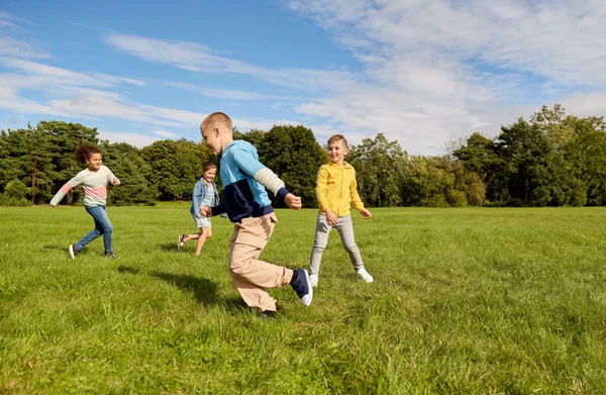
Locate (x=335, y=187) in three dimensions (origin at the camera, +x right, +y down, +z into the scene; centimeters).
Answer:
(51, -16, 608)

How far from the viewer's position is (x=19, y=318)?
3.46 metres

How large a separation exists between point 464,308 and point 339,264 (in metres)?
3.61

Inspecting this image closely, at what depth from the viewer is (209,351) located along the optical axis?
119 inches

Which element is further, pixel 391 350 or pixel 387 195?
pixel 387 195

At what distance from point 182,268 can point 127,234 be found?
22.8 feet

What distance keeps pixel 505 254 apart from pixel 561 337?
18.0 ft

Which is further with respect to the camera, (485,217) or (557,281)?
(485,217)

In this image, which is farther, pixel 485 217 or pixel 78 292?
pixel 485 217

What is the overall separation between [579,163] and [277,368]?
191 feet

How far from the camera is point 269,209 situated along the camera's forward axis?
14.1ft

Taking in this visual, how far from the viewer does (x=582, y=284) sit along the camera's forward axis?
5648mm

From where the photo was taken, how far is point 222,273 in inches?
251

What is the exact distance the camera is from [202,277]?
6.00m

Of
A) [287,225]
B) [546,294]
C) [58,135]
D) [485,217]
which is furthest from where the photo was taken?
[58,135]

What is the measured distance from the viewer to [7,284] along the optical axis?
4727 millimetres

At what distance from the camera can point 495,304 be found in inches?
181

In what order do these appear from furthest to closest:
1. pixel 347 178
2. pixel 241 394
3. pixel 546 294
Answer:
pixel 347 178 > pixel 546 294 > pixel 241 394

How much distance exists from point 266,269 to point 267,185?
943 millimetres

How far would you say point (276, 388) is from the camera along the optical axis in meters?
2.57

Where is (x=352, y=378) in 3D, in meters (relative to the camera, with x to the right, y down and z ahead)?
(0.35, 1.26, 2.73)

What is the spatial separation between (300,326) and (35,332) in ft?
7.39

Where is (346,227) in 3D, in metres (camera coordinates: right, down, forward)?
(0.68, 0.47, 6.09)
